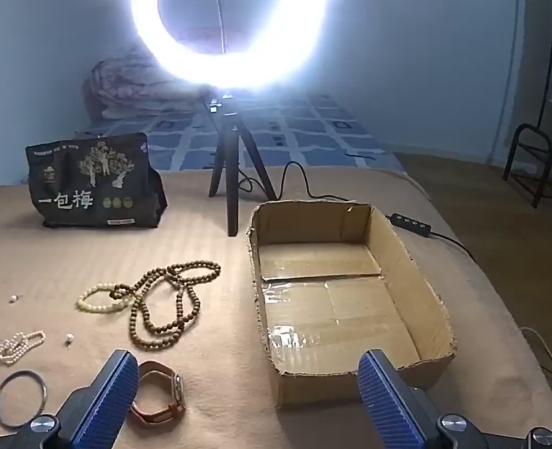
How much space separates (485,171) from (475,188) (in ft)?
1.120

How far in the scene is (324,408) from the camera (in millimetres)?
267

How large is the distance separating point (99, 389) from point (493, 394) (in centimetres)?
36.1

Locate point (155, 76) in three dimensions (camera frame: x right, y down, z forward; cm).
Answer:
(-41.7, -54.2, 109.5)

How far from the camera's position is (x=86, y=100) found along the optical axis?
1.093 meters

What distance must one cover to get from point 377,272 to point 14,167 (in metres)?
0.893

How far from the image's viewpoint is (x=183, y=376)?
11.27 inches

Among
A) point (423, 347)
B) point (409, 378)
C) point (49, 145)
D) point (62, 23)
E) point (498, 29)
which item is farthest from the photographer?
point (498, 29)

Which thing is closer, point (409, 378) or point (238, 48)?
point (409, 378)

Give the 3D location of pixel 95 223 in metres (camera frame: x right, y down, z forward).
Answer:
(-0.286, -0.007, 0.494)

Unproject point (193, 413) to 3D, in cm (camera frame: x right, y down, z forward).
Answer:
(-6.9, 16.2, 25.6)

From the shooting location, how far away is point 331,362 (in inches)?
11.89

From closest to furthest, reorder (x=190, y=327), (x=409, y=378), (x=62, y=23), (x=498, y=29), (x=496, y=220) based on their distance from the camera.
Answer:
1. (x=409, y=378)
2. (x=190, y=327)
3. (x=62, y=23)
4. (x=496, y=220)
5. (x=498, y=29)

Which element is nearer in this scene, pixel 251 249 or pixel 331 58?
pixel 251 249

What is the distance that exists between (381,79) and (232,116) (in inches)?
56.83

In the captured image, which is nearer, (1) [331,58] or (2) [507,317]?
(2) [507,317]

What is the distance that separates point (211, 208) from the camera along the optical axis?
1.836 feet

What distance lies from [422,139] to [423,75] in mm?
377

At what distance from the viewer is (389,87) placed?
165.2cm

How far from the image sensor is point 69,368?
0.277m

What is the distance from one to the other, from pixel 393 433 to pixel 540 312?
1089 millimetres

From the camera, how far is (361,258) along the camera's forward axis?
0.443 m

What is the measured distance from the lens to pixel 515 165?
5.931 ft
